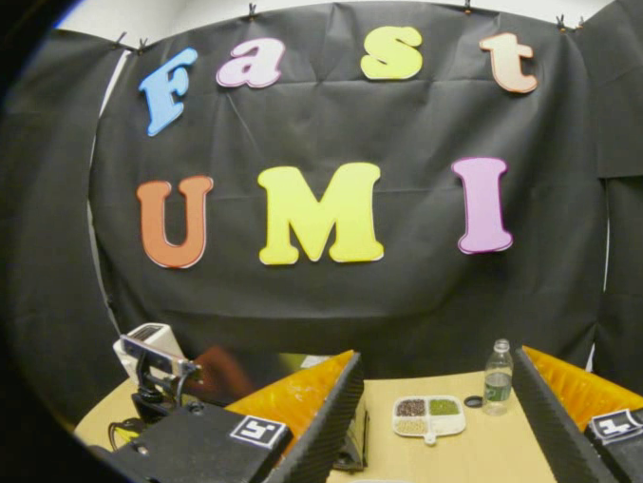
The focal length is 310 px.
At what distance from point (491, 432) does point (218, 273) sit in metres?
0.845

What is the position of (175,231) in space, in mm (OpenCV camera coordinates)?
(-483, -29, 890)

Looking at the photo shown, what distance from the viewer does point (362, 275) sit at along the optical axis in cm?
82.5

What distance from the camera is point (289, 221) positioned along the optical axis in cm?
86.5

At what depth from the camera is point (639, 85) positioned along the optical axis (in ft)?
1.190

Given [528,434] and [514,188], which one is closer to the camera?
[528,434]

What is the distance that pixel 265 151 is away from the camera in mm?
852

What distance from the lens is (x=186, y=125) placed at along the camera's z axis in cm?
84.6

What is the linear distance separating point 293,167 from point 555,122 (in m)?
0.822

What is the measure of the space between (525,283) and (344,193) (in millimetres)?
613

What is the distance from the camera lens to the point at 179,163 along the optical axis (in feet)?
2.803

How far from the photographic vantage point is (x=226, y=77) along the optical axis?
2.739 feet

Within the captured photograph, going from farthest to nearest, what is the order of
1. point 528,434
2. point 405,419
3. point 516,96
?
point 516,96, point 405,419, point 528,434

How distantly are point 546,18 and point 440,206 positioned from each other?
99.4 cm

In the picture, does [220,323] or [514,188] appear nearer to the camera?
[514,188]

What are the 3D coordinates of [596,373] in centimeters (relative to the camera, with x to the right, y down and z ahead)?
(87.8, 55.9, 62.1)

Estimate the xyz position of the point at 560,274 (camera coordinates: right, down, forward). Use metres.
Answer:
(0.704, 0.124, 0.695)

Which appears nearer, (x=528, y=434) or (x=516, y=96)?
(x=528, y=434)

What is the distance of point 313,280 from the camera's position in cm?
85.3

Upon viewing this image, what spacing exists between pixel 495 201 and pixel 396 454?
77.1 centimetres

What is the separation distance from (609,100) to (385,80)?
0.726m

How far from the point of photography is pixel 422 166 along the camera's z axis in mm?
774

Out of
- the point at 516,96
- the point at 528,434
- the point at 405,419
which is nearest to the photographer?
the point at 528,434
